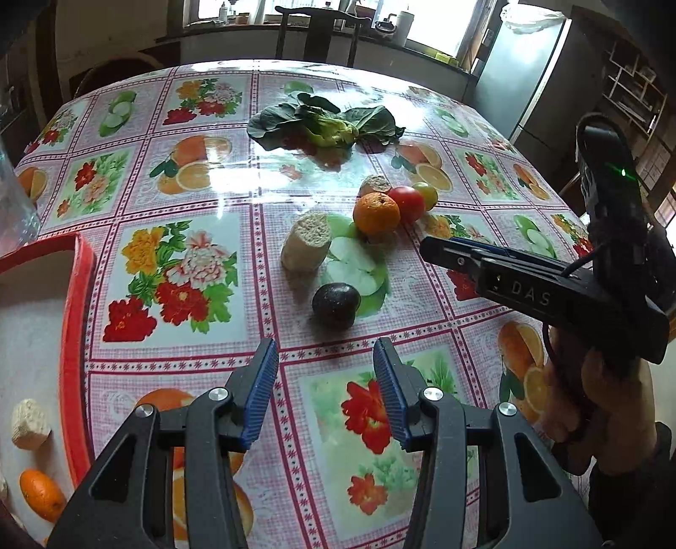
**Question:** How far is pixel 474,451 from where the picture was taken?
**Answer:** Roughly 11.7 centimeters from the viewpoint.

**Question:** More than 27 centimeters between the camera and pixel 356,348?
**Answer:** No

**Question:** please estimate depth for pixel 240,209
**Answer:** Around 18.7 centimeters.

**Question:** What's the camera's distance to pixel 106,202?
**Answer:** 16.9 centimeters or so.

